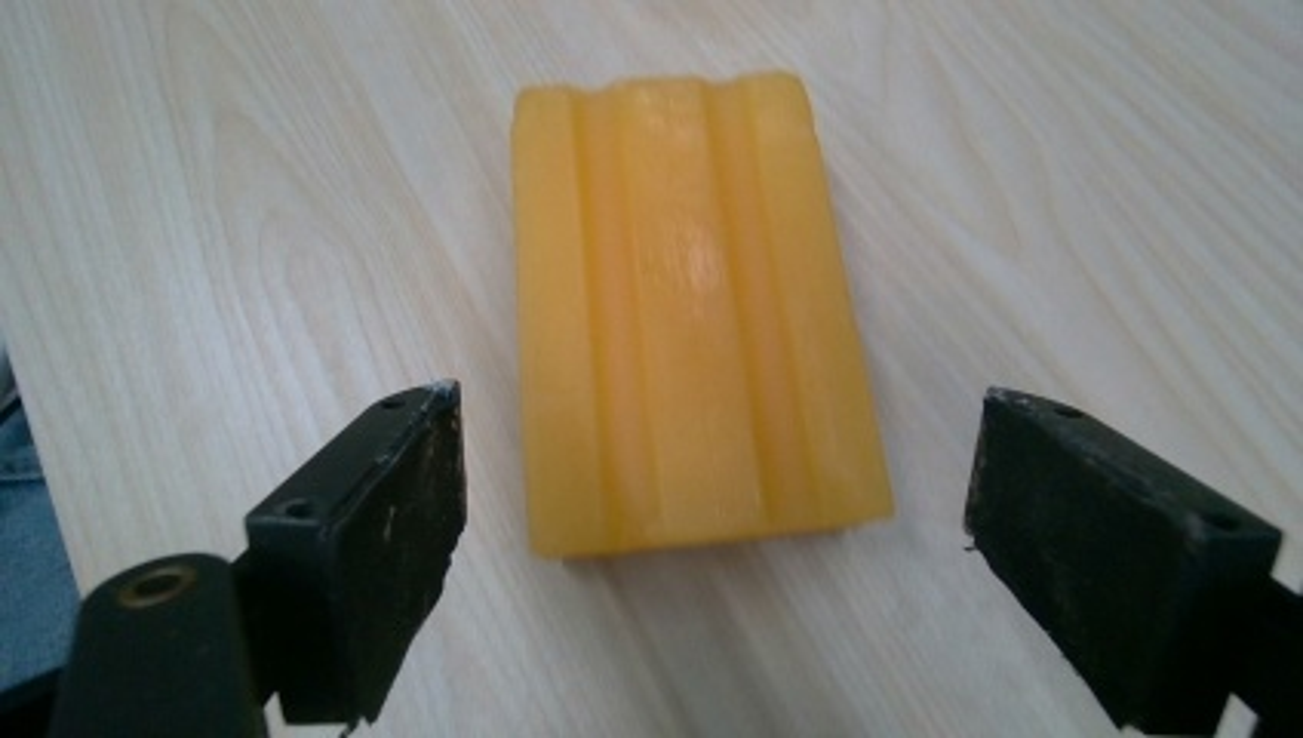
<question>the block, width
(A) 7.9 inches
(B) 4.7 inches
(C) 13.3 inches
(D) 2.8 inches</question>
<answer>D</answer>
